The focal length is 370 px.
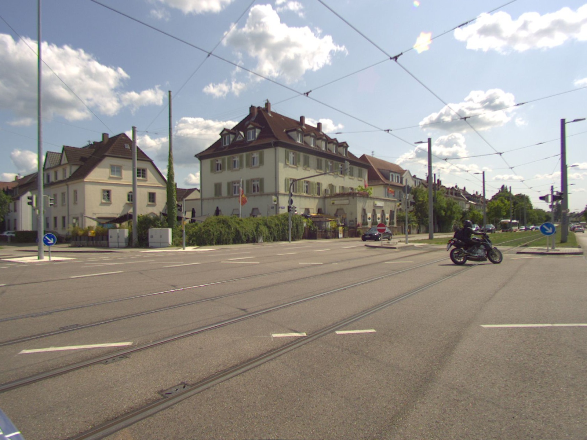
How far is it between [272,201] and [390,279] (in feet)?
98.2

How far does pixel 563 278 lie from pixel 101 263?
13996 mm

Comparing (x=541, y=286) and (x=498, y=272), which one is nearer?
(x=541, y=286)

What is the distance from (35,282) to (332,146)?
45.2 m

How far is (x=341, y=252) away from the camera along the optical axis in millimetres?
16776

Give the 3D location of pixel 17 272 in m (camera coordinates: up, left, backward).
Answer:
(-1.56, 8.37, -10.66)

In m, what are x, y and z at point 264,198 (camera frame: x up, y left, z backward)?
(2.26, 3.25, -40.29)

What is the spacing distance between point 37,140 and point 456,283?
1972cm

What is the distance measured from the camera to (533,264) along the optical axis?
11.7 meters

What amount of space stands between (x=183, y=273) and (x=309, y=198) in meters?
34.3

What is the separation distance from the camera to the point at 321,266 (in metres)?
11.8

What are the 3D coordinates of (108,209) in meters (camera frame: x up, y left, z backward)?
(1.21, 22.10, -42.56)

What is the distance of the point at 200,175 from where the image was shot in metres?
46.6

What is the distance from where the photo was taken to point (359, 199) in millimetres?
44677

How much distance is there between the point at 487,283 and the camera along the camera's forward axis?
318 inches

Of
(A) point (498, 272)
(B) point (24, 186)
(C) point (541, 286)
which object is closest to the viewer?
(C) point (541, 286)

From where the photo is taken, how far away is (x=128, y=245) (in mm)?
29464

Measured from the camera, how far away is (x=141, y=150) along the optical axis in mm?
46376

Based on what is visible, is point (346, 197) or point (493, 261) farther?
point (346, 197)

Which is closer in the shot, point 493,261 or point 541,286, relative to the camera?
point 541,286

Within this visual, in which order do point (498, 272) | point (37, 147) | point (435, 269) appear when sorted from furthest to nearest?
point (37, 147)
point (435, 269)
point (498, 272)

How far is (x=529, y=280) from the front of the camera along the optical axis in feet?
27.7

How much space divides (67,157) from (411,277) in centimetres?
4769
